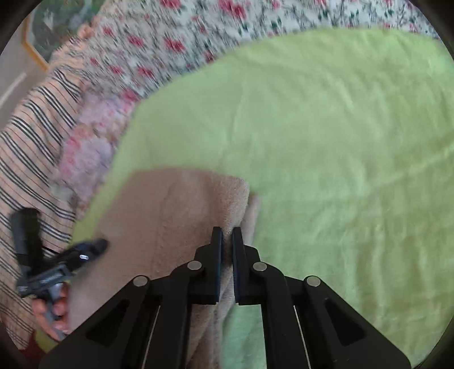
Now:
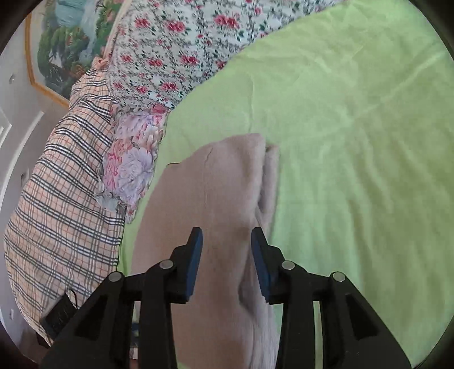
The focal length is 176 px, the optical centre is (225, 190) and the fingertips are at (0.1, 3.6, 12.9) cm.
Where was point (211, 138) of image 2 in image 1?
[177, 152]
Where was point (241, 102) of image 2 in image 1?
[222, 114]
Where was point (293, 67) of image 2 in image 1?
[303, 87]
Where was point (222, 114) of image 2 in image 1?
[196, 124]
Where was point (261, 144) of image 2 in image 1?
[242, 198]
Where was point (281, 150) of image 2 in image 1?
[262, 202]
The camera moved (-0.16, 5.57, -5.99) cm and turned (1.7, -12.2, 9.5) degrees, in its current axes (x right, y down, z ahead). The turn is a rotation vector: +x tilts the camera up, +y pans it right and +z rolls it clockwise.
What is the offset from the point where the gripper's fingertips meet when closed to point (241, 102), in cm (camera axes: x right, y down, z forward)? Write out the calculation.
In image 1: (222, 114)
Lens distortion: too large to triangulate
Depth ≈ 28.4 cm
Right of the camera ≈ 2.9 cm
Down from the camera ≈ -15.6 cm
Offset = (right, down, depth) − fingertips = (2.9, -15.6, 28.4) − (0.1, 3.6, 12.9) = (2.8, -19.2, 15.5) cm
Between the fingers? no
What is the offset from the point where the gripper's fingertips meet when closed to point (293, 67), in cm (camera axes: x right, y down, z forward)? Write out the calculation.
In image 1: (303, 87)
Lens distortion: too large to triangulate
Depth ≈ 21.0 cm
Right of the camera ≈ 10.7 cm
Down from the camera ≈ -19.2 cm
Offset = (right, down, depth) − fingertips = (10.7, -19.2, 21.0) − (0.1, 3.6, 12.9) = (10.6, -22.8, 8.1) cm
Between the fingers? no
